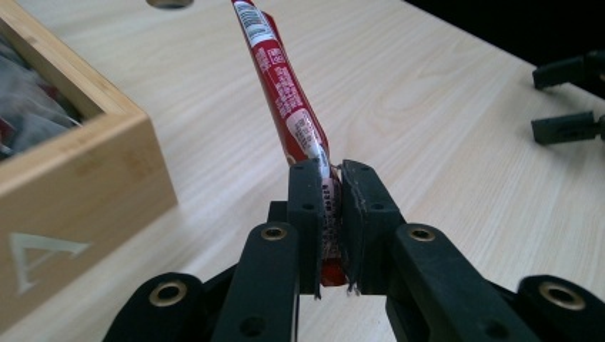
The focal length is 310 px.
From this vantage point, how far off is the surface at 273,265 (centimetres)? Digits only. 6.2
What's the distance from my viewpoint to the red stick packet at 284,93 (centimetres)? Digits only. 12.5
Estimate the distance from the camera to the surface at 291,264. Use centimetres. Digits only. 6.2
In this picture, how far from the camera is the surface at 186,70 (centimetres)? Digits only. 26.8
